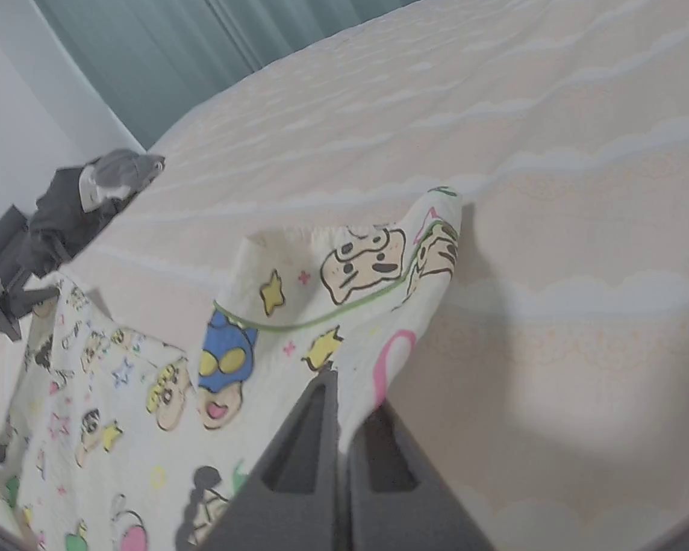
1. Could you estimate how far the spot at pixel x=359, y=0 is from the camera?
921 millimetres
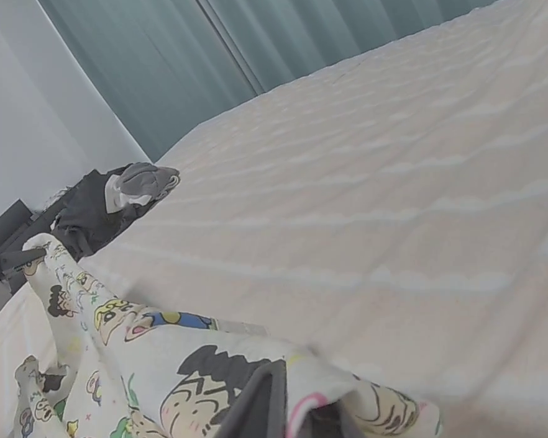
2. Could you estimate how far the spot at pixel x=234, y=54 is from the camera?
1607 millimetres
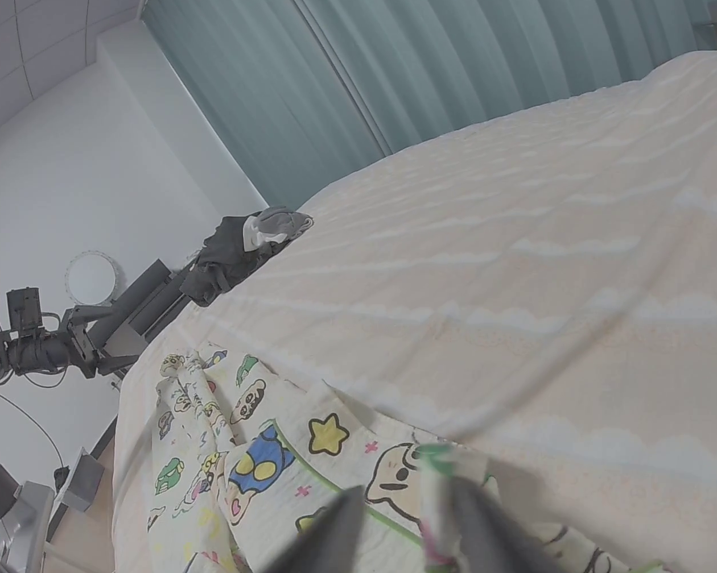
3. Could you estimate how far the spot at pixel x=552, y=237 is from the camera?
208 millimetres
